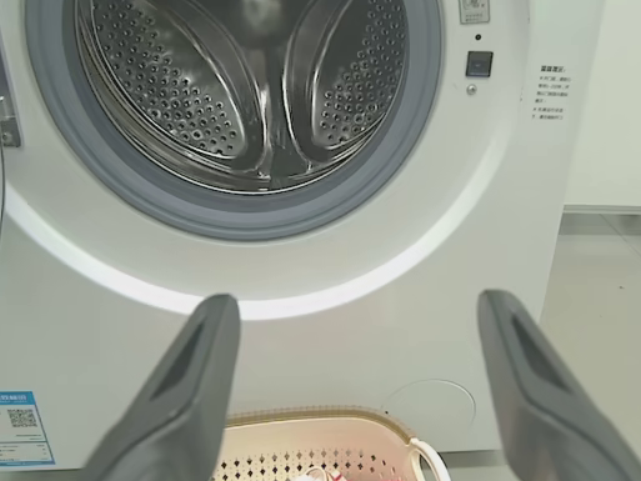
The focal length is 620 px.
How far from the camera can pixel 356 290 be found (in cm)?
55.3

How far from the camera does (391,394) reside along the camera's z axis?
607 mm

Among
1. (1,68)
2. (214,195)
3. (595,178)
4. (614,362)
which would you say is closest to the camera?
(1,68)

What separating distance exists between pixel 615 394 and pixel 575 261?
0.36 meters

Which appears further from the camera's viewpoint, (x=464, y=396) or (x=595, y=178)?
(x=595, y=178)

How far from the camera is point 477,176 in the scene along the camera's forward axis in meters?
0.51

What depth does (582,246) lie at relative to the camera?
45.49 inches

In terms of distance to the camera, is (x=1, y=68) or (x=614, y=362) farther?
(x=614, y=362)

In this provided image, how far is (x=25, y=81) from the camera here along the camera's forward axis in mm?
466

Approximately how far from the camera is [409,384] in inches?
23.76

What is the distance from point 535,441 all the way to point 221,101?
775 millimetres

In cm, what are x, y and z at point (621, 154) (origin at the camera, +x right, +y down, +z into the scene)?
(56.6, -15.9, 112.2)

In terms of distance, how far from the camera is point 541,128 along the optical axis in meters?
0.48

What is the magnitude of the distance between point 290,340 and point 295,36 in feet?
1.28

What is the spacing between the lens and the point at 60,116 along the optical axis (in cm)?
47.7

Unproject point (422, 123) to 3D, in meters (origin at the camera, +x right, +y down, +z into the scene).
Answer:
(0.083, -0.094, 0.494)

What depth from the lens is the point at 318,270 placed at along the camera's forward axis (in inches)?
21.89

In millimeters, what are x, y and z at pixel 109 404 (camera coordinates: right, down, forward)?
(-198, 155, 589)

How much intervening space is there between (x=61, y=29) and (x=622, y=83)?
95.1 cm

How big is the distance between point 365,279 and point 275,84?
1.153 feet

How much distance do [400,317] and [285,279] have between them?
0.11m

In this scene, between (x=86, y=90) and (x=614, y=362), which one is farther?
(x=614, y=362)

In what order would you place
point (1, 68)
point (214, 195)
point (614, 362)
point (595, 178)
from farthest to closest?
point (595, 178)
point (614, 362)
point (214, 195)
point (1, 68)
